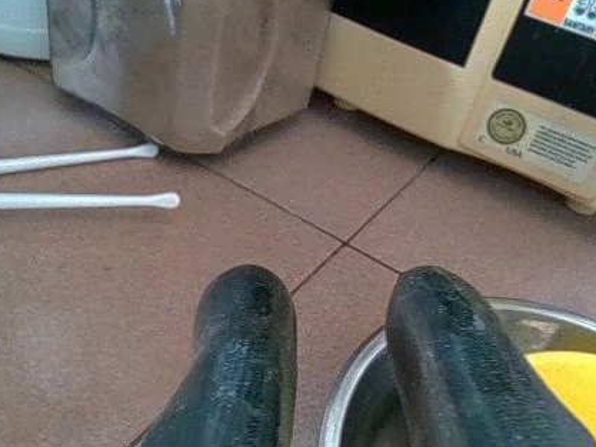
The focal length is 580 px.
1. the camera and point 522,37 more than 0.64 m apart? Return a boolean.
false
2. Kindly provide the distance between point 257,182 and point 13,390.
around 0.155 m
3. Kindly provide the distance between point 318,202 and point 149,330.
around 0.119 m
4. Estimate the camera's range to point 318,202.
around 0.293 m
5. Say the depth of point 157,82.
around 0.261 m
